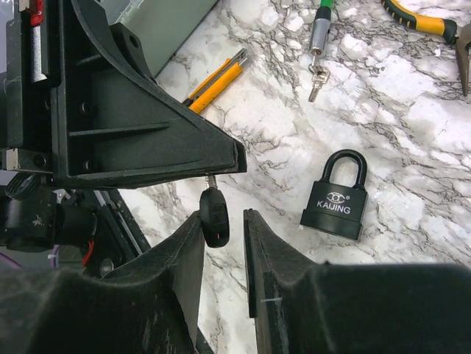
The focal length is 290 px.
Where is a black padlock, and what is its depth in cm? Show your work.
Pixel: (334, 210)
Edge pixels: (328, 233), (353, 151)
Span in the image = sqrt((353 - 328)^2 + (233 - 151)^2) = 86 px
Physical span: about 8.7 cm
Depth = focal length * physical span / span in the image = 290 * 8.7 / 86 = 29.3 cm
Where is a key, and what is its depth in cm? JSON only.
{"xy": [321, 74], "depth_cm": 34.1}
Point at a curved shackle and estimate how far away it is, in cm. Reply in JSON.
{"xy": [352, 154], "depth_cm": 29.1}
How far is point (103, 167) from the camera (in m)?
0.146
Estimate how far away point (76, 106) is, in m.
0.140
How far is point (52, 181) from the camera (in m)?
0.142
